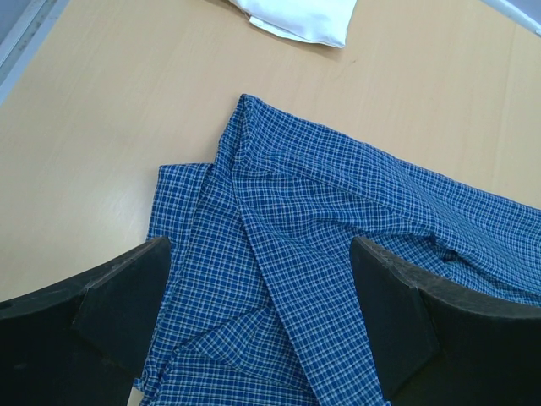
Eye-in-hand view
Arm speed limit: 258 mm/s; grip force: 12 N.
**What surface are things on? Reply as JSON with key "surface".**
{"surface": "light wood-look tabletop"}

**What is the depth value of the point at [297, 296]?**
About 29.2 cm

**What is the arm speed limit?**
258 mm/s

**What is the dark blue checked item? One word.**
Cloth

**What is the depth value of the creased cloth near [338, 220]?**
About 31.4 cm

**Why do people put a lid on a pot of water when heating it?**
A lid traps heat so the water boils faster.

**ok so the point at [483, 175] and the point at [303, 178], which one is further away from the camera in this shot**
The point at [483, 175]

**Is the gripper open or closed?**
The gripper is open.

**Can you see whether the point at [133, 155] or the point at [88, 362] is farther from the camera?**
The point at [133, 155]

